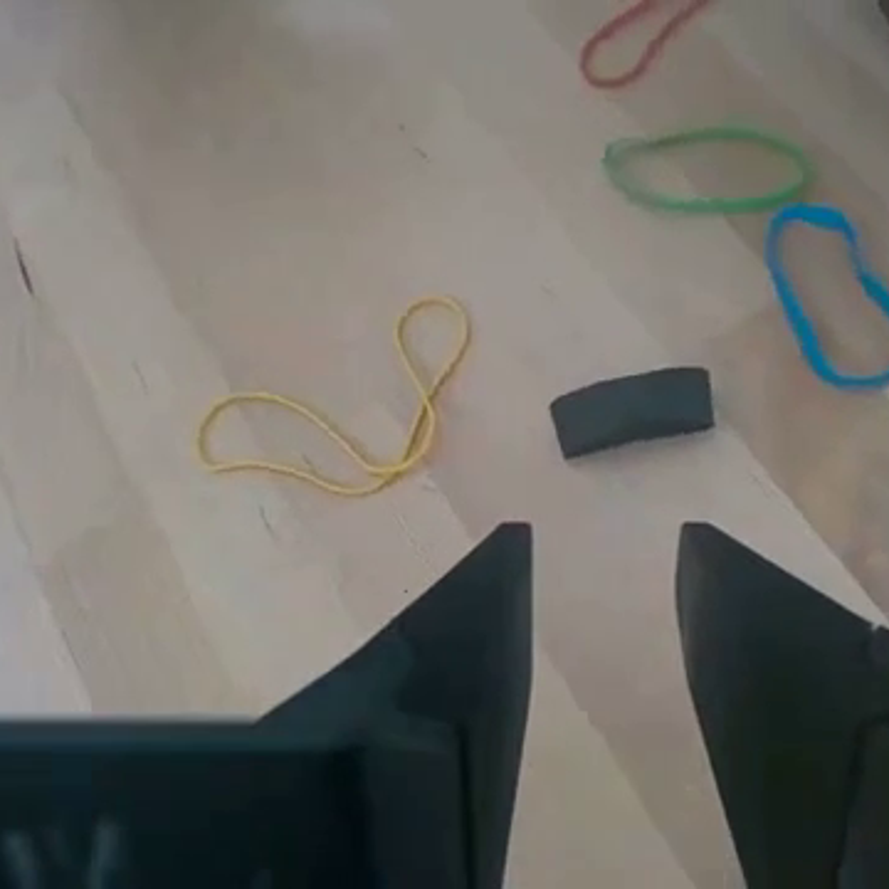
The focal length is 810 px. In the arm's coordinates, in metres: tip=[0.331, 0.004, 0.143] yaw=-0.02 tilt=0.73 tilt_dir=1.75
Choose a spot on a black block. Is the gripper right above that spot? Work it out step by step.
Black block: at (628, 406)
Spot straight below the gripper: (649, 671)
Error right in the picture ≈ -0.002 m
Error up in the picture ≈ 0.081 m
Picture right, in the arm's axes = (cos(yaw), sin(yaw)) = (cos(-0.02), sin(-0.02)) = (1.000, -0.020)
Picture up, in the arm's axes = (-sin(yaw), cos(yaw)) = (0.020, 1.000)
Move = error right × picture right + error up × picture up = -0.002 × (1.000, -0.020) + 0.081 × (0.020, 1.000) = (0.000, 0.081) m
New position = tip + move = (0.331, 0.004) + (0.000, 0.081) = (0.331, 0.085) m
Length of the move = √(0.000² + 0.081²) = 0.081 m
Lined up (within 0.02 m)? 0.081 ≥ 0.02, so no
